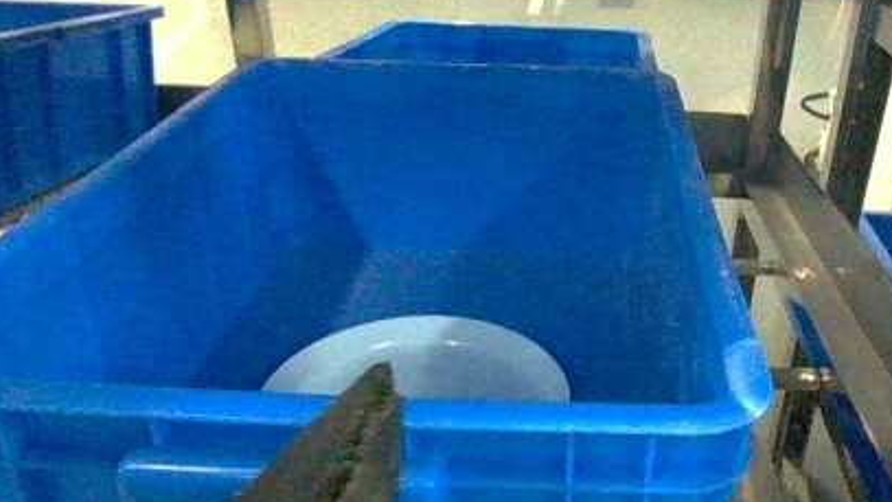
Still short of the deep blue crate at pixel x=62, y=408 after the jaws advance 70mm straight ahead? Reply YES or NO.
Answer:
YES.
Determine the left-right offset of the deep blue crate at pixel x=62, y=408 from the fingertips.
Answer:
Close to 17.2cm left.
